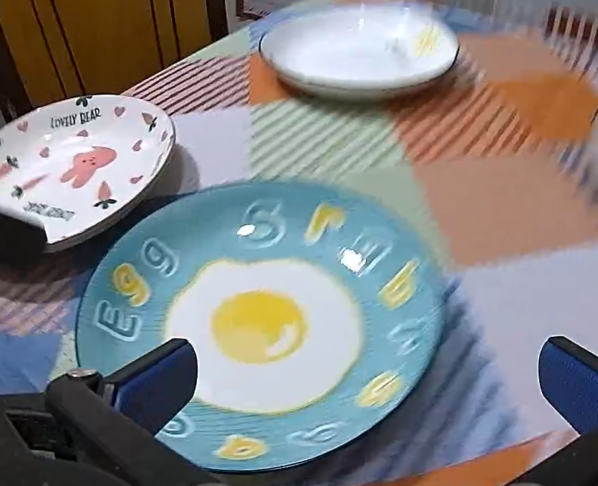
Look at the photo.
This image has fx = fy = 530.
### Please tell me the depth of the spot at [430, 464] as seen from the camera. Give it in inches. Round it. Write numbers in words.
Ten inches.

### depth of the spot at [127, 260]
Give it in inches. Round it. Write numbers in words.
Thirteen inches.

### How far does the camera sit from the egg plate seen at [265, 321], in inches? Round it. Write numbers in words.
Twelve inches.

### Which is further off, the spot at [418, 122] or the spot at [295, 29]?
The spot at [295, 29].

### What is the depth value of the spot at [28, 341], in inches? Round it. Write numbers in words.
Twelve inches.

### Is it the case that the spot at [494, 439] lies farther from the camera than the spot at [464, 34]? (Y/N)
N.

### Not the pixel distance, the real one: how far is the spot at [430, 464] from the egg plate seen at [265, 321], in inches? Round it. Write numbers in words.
Five inches.

